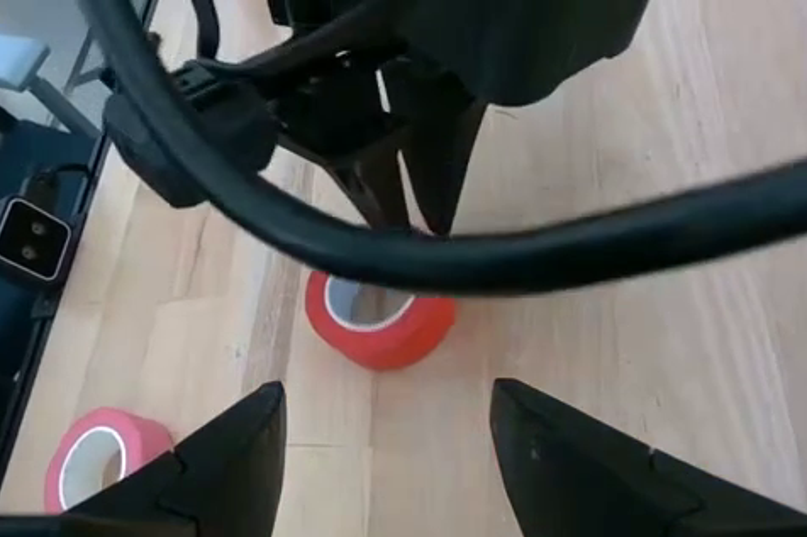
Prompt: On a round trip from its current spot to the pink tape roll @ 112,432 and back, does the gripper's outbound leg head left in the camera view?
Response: Yes.

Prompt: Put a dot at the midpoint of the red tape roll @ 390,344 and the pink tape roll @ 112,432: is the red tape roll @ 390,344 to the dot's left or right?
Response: Right.

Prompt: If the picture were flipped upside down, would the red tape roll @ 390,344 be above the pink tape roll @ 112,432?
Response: No.

